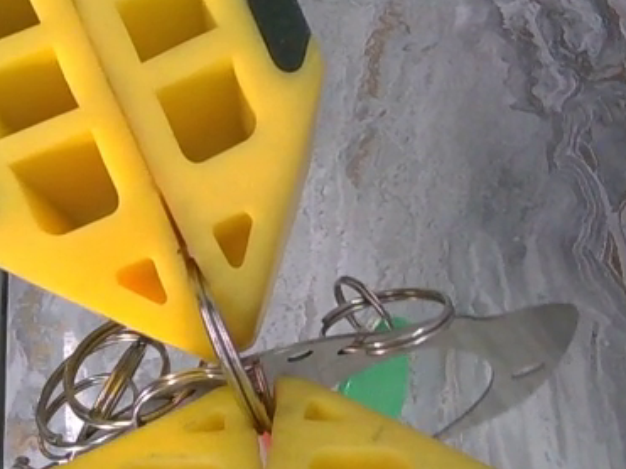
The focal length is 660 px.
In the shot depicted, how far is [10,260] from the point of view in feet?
0.25

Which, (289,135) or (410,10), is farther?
(410,10)

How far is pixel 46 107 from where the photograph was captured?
0.08 meters

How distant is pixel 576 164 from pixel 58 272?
280mm

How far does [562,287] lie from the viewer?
283 millimetres

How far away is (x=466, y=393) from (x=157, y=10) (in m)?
0.22

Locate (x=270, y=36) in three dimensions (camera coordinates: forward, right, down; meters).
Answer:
(0.080, -0.005, -0.025)

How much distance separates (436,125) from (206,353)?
0.26 meters

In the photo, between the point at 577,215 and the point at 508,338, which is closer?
the point at 508,338

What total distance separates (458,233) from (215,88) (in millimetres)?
228

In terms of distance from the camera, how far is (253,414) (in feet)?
0.27

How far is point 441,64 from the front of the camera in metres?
0.34

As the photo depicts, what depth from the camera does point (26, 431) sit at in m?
0.26

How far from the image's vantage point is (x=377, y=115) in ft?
1.08

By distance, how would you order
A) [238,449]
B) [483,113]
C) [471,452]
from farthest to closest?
[483,113] > [471,452] > [238,449]

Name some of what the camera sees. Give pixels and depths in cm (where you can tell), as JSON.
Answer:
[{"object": "keyring", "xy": [223, 339]}, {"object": "green key", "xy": [383, 383]}, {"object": "flat silvery blade", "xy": [481, 346], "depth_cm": 26.8}]

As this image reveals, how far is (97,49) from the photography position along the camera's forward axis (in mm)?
76

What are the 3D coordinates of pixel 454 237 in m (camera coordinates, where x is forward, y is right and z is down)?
(0.296, 0.061, 0.001)
